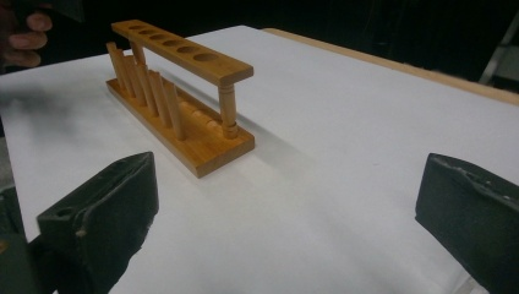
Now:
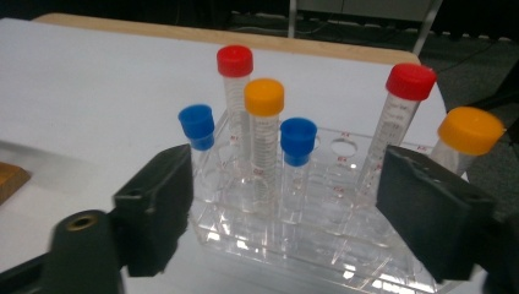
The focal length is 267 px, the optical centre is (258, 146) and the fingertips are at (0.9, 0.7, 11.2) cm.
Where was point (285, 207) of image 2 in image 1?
out of view
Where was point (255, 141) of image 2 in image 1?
out of view
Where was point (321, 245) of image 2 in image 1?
out of view
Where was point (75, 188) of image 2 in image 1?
[292, 172]
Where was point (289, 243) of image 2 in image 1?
out of view
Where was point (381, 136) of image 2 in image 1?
out of view
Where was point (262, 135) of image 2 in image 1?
out of view
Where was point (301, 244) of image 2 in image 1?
out of view
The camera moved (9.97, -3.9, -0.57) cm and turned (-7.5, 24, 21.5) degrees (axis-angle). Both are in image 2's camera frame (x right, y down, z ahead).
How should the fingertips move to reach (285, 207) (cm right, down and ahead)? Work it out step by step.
Match in image 1: out of view, so can't triangulate
Depth ~ 16.0 cm
Right of the camera = (x - centre x) * depth / focal length = (285 - 258) * 16.0 / 267 = 1.6 cm
Down from the camera = (y - centre y) * depth / focal length = (207 - 146) * 16.0 / 267 = 3.7 cm
From the fingertips = (right, down, depth) - fingertips = (1.6, 3.7, 16.0) - (0.9, 0.7, 11.2) = (0.7, 3.0, 4.8) cm
Is that point where the fingertips would close? no
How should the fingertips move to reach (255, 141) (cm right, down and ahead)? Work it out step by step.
Match in image 1: out of view, so can't triangulate
Depth ~ 15.3 cm
Right of the camera = (x - centre x) * depth / focal length = (255 - 258) * 15.3 / 267 = -0.2 cm
Down from the camera = (y - centre y) * depth / focal length = (141 - 146) * 15.3 / 267 = -0.3 cm
From the fingertips = (right, down, depth) - fingertips = (-0.2, -0.3, 15.3) - (0.9, 0.7, 11.2) = (-1.1, -1.0, 4.1) cm
Is that point where the fingertips would close? no
